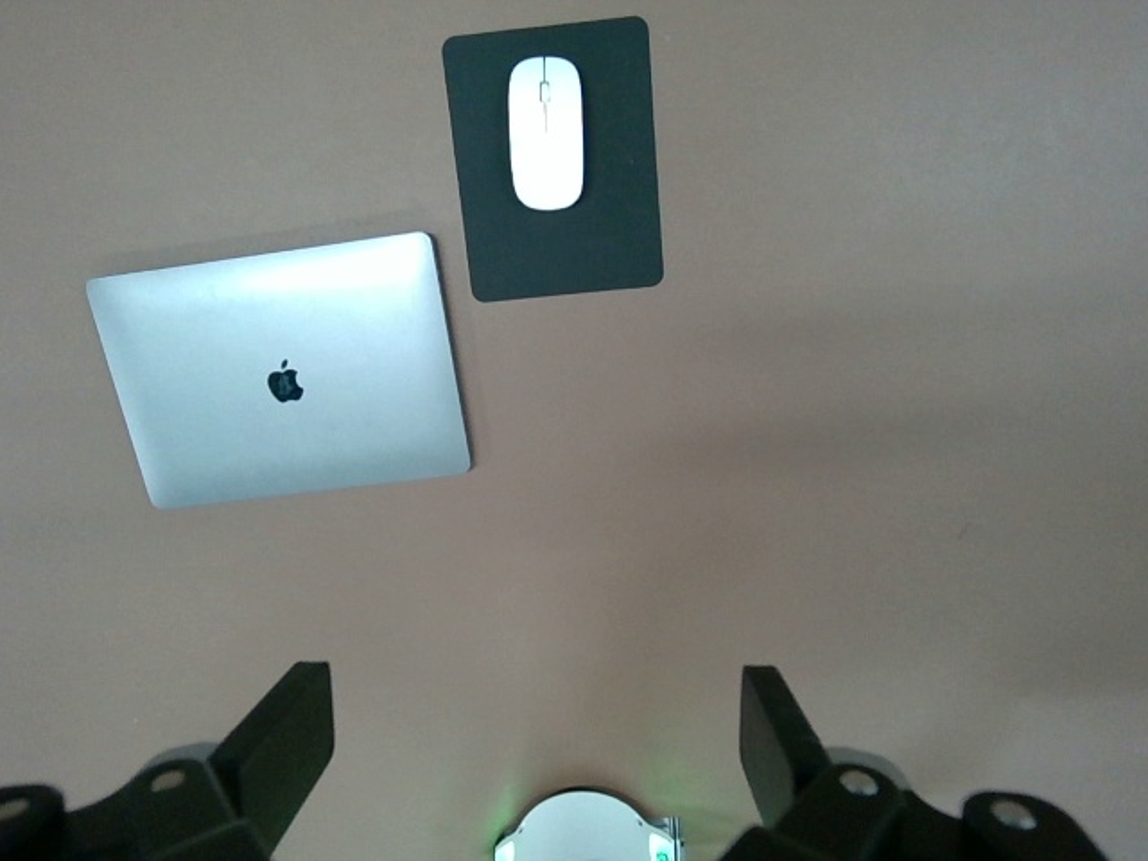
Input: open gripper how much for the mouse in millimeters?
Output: 57
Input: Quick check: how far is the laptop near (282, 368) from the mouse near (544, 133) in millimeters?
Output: 300
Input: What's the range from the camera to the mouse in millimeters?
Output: 548
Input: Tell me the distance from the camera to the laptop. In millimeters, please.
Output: 608
